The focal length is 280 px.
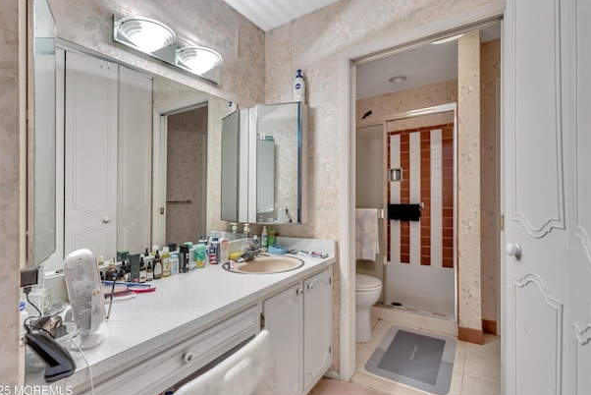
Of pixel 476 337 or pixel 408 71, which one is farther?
pixel 408 71

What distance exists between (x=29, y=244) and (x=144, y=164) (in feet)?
2.80

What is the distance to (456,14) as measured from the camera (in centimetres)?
146

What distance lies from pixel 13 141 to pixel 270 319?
3.54 feet

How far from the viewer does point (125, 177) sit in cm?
130

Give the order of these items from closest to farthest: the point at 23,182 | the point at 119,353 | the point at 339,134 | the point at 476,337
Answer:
1. the point at 23,182
2. the point at 119,353
3. the point at 339,134
4. the point at 476,337

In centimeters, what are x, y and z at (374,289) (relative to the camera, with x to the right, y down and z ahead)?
(66, 77, 236)

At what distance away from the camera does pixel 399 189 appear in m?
3.41

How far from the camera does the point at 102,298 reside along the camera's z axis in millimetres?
753

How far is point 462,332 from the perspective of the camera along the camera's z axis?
2.28 meters

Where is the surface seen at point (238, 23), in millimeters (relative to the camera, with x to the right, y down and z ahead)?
(-400, -1204, 1931)

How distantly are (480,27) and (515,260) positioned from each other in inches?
46.5

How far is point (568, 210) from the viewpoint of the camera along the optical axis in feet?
2.18

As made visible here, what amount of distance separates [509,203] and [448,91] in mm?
2357

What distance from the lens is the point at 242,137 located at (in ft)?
6.44

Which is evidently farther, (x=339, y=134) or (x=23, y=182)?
(x=339, y=134)

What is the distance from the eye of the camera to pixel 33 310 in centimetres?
87

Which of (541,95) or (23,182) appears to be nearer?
(23,182)

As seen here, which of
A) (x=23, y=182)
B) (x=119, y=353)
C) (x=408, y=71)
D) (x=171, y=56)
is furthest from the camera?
(x=408, y=71)

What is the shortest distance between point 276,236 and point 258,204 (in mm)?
279

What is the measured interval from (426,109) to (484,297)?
1815mm

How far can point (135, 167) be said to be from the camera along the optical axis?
4.41 feet

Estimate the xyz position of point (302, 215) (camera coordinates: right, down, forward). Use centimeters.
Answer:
(5, 12, 191)
